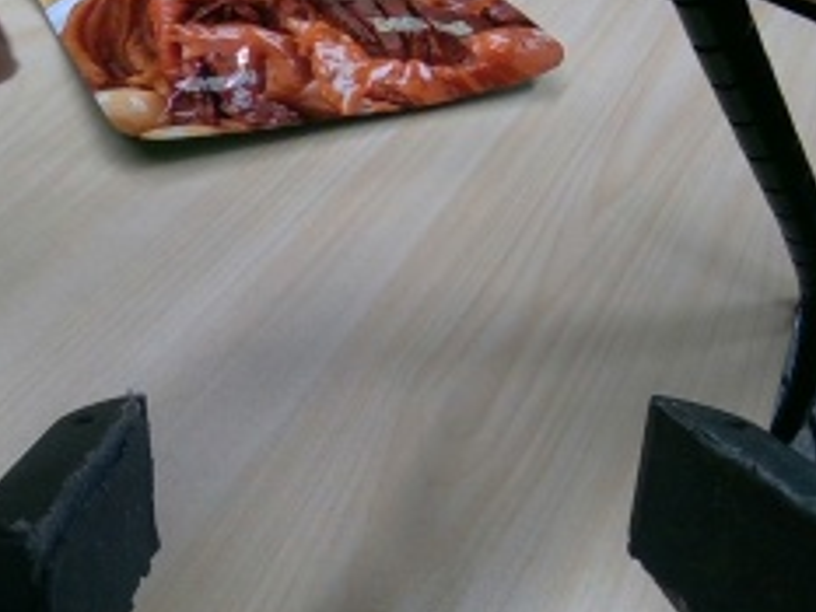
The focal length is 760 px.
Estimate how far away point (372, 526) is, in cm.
16.4
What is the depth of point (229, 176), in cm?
21.6
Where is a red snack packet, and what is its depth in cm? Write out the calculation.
Location: (208, 57)
Edges: (71, 59), (562, 59)
Apparent size = 562 - 71 = 491 px
True size ~ 16.1 cm
Distance from the camera = focal length * true size / apparent size = 760 * 16.1 / 491 = 24.9 cm
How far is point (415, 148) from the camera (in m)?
0.24
